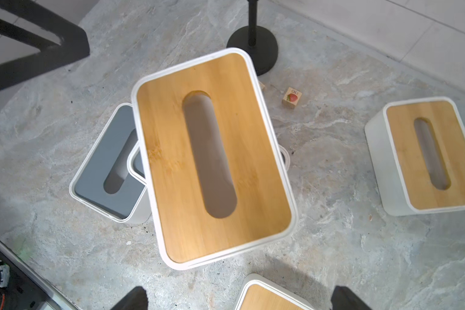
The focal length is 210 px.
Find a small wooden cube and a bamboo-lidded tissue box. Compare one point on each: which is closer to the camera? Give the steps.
Small wooden cube: pixel (292, 96), depth ≈ 42.7 cm
Bamboo-lidded tissue box: pixel (429, 176), depth ≈ 33.3 cm
Depths: 33.3 < 42.7
Closer: bamboo-lidded tissue box
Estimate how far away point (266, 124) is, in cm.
19.4
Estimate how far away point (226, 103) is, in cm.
20.1
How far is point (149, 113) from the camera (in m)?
0.21
